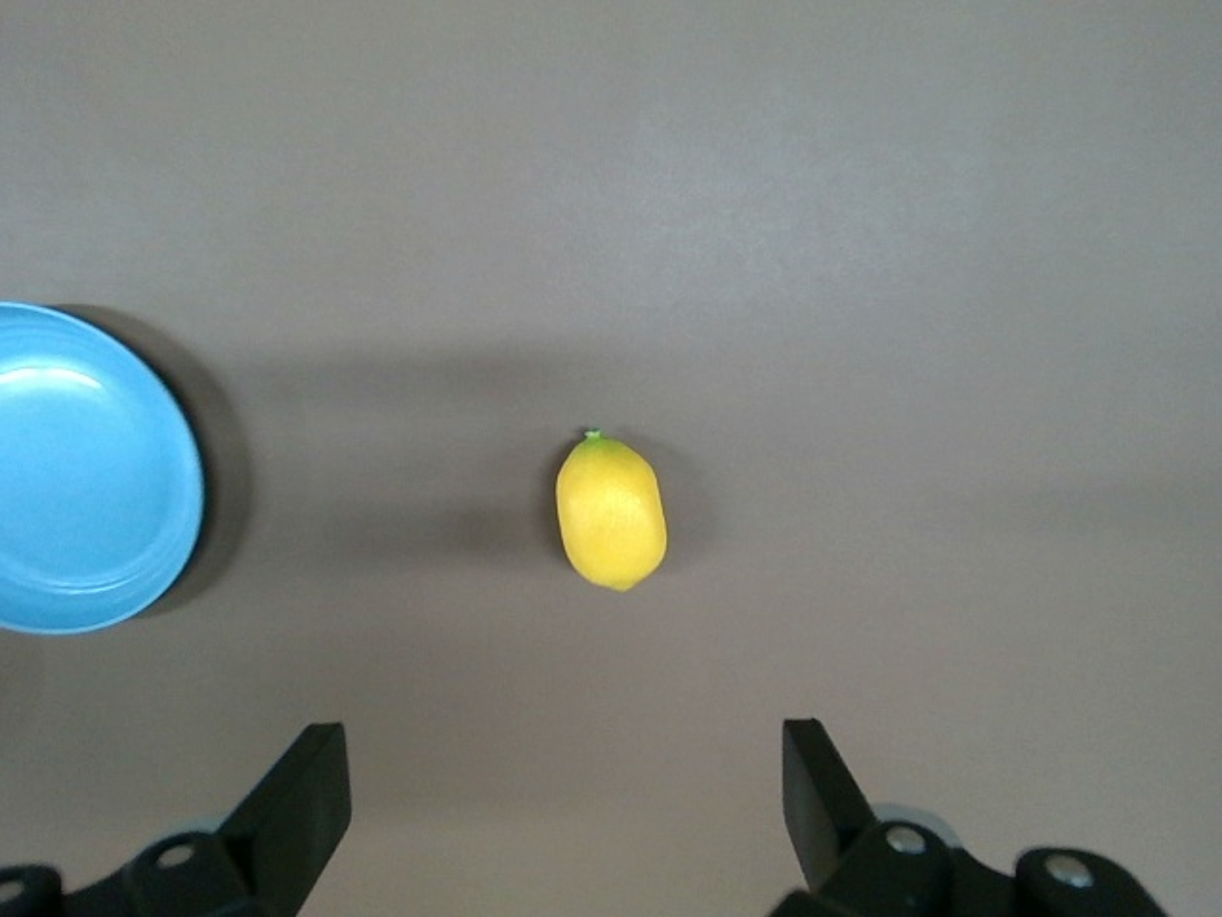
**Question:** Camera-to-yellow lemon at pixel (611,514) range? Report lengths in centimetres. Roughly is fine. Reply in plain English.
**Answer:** Roughly 40 cm.

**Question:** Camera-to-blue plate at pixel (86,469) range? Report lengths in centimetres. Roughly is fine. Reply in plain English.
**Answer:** Roughly 44 cm.

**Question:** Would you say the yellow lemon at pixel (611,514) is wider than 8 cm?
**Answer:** No

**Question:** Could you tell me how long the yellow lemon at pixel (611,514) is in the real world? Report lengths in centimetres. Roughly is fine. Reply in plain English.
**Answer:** About 9 cm, I think.

